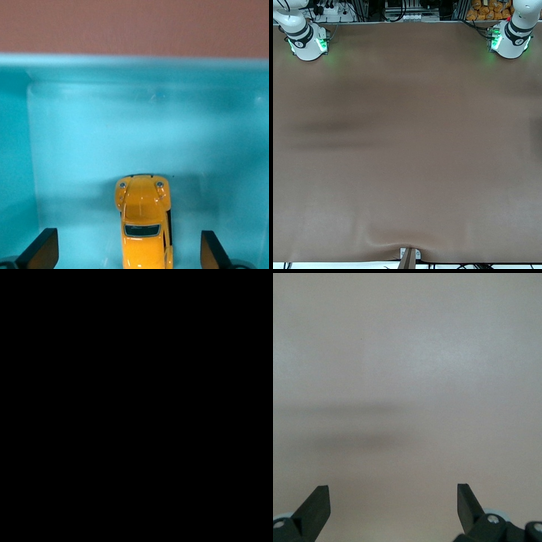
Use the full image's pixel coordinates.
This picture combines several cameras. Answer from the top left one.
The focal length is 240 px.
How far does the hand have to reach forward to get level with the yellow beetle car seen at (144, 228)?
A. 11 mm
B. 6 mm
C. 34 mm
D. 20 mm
C. 34 mm
